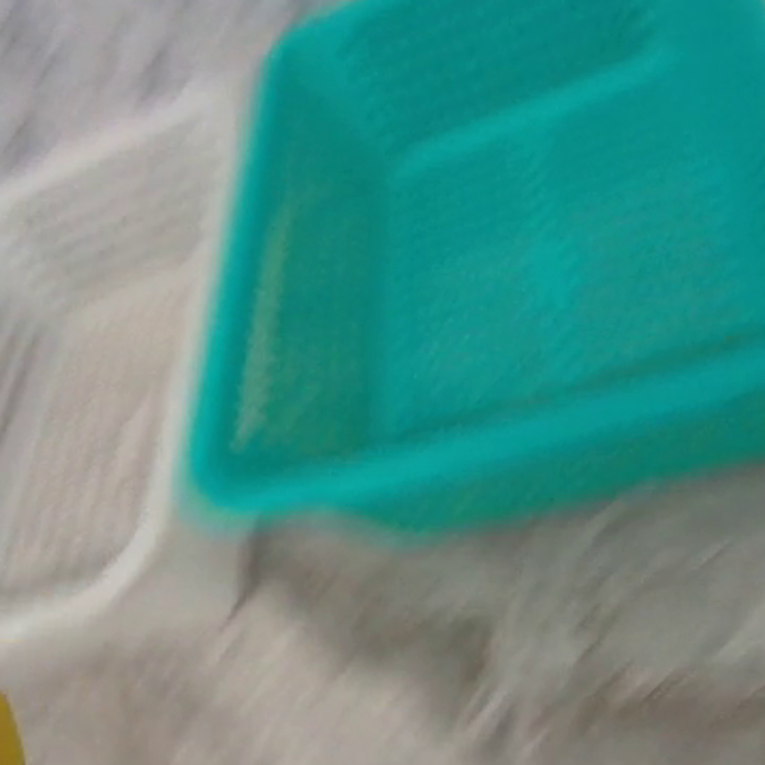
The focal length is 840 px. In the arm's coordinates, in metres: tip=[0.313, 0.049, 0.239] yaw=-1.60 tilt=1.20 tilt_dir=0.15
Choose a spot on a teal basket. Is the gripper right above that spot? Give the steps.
Teal basket: at (552, 255)
Where the gripper would land: below the image
Gap right in the image: about -0.015 m
Gap up in the image: about 0.316 m
Image right, in the arm's axes = (cos(yaw), sin(yaw)) = (cos(-1.60), sin(-1.60)) = (-0.029, -1.000)
Image up, in the arm's axes = (-sin(yaw), cos(yaw)) = (1.000, -0.029)
Move = gap right * image right + gap up * image up = -0.015 * (-0.029, -1.000) + 0.316 * (1.000, -0.029) = (0.316, 0.006) m
Goal = tip + move = (0.313, 0.049) + (0.316, 0.006) = (0.629, 0.055) m
Distance to move = sqrt(0.316^2 + 0.006^2) = 0.316 m
Lined up (within 0.02 m)? 0.316 >= 0.02, so no
